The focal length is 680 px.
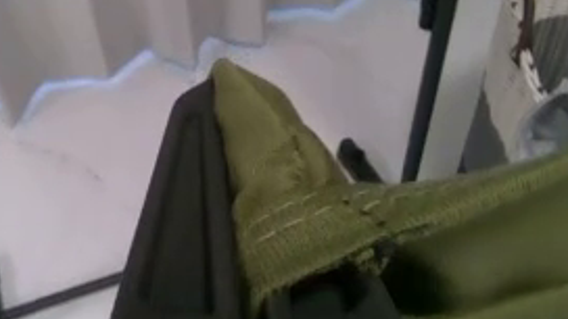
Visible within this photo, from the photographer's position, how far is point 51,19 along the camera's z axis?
1.34 meters

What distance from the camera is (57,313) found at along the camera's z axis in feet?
3.64

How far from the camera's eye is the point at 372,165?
134.0 centimetres

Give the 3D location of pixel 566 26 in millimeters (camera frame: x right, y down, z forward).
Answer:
(446, -217, 1167)

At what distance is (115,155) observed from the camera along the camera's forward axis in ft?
4.43

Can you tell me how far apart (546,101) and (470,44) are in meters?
0.91

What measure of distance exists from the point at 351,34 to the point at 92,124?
0.63m

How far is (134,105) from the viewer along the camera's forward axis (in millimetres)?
1440

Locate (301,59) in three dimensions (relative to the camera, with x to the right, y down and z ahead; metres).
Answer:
(0.035, -0.226, 1.545)

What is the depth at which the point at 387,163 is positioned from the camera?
4.435 feet

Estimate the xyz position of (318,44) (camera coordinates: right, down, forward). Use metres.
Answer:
(0.074, -0.264, 1.578)

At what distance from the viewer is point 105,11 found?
137.1cm

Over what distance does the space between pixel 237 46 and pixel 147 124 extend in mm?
302

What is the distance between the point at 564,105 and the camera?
28.38 inches

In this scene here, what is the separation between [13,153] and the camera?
4.395 feet
